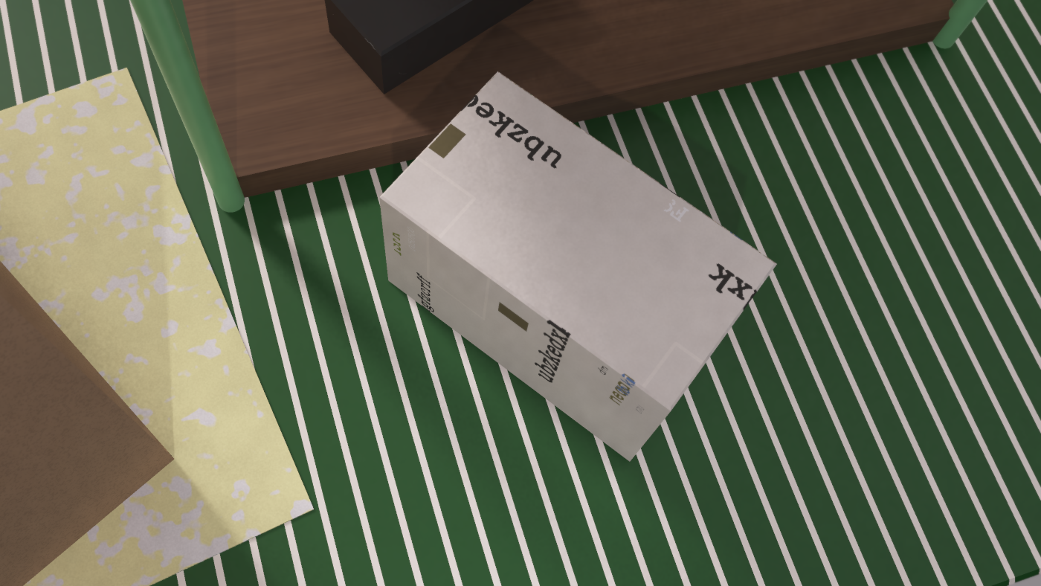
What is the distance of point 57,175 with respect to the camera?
1.363 ft

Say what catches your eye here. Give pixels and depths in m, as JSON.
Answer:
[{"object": "box", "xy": [566, 262], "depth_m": 0.338}]

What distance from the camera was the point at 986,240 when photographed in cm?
44.0

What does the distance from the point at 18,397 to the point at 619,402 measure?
0.184 metres

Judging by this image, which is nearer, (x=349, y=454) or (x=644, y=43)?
(x=349, y=454)

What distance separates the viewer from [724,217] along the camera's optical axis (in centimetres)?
43.4

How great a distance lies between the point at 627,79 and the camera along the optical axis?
1.428 ft

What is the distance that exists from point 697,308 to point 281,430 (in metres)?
0.164

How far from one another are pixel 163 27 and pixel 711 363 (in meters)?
0.237

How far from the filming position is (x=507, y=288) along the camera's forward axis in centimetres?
33.3

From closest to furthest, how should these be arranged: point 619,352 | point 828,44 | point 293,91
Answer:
point 619,352
point 293,91
point 828,44

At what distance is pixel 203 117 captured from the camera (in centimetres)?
35.2

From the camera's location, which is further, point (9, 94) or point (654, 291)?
point (9, 94)

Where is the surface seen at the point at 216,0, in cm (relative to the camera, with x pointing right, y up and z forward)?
(-13.0, 12.5, 43.4)

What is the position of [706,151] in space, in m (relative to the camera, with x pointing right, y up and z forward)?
(0.081, 0.062, 0.445)

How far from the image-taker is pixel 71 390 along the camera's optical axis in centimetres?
28.0

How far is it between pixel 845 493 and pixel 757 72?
0.187 metres

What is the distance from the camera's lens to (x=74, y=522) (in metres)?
0.349
